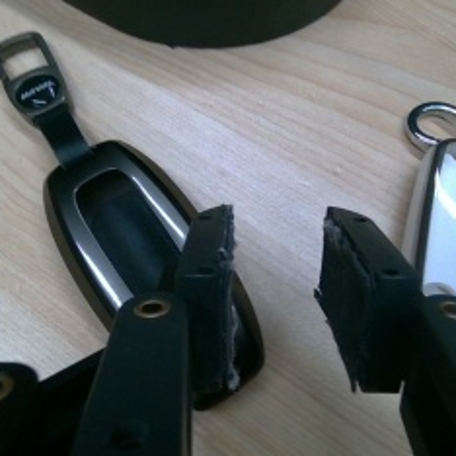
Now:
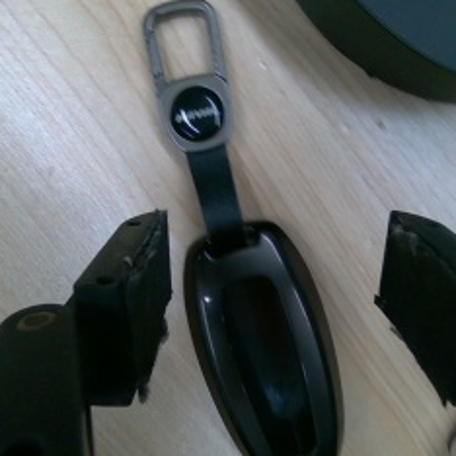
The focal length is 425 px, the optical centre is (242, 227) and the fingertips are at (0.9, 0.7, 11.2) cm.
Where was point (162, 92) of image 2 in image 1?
[9, 88]
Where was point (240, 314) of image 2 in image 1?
[103, 207]
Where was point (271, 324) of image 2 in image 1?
[132, 206]
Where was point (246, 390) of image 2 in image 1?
[128, 271]
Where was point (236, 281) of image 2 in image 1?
[90, 180]
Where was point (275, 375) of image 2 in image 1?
[154, 253]
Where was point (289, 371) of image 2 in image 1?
[164, 246]
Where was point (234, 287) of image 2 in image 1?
[89, 184]
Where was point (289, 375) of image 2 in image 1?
[165, 246]
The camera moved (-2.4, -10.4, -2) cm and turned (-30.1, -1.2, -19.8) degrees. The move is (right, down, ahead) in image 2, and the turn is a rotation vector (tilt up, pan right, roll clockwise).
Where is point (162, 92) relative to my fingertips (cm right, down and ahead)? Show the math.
Match in image 1: (9, 88)
Lens distortion: small
Without the rotation = (9, 88) rotated by (30.1, 1.2, 19.8) degrees = (48, -367)
Parallax in y = -367 - 92 = -459 px
Pixels from centre = -367 - 227 = -594 px
Depth = (focal length * move down - pixels from centre * move ahead) / parallax = (425 * (-10.4) - (-594) * (-2)) / (-459) = (-4420 - 1188) / (-459) = -5608 / (-459) = 12.2 cm
Right of the camera = (x - centre x) * depth / focal length = (162 - 242) * 12.2 / 425 = -2.3 cm
Down from the camera = (y - centre y) * depth / focal length = (92 - 227) * 12.2 / 425 = -3.9 cm
From the fingertips = (right, down, depth) - fingertips = (-2.3, -3.9, 12.2) - (0.9, 0.7, 11.2) = (-3.2, -4.6, 1.0) cm
Would the fingertips close on that exact spot? no
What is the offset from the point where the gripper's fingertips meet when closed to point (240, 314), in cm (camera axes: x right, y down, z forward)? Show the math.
Match in image 1: (103, 207)
Lens distortion: small
Without the rotation = (103, 207) rotated by (30.1, 1.2, 19.8) degrees = (146, -101)
Parallax in y = -101 - 314 = -415 px
Pixels from centre = -101 - 227 = -328 px
Depth = (focal length * move down - pixels from centre * move ahead) / parallax = (425 * (-10.4) - (-328) * (-2)) / (-415) = (-4420 - 656) / (-415) = -5076 / (-415) = 12.2 cm
Right of the camera = (x - centre x) * depth / focal length = (240 - 242) * 12.2 / 425 = -0.1 cm
Down from the camera = (y - centre y) * depth / focal length = (314 - 227) * 12.2 / 425 = 2.5 cm
From the fingertips = (right, down, depth) - fingertips = (-0.1, 2.5, 12.2) - (0.9, 0.7, 11.2) = (-1.0, 1.8, 1.0) cm
Would the fingertips close on that exact spot? no
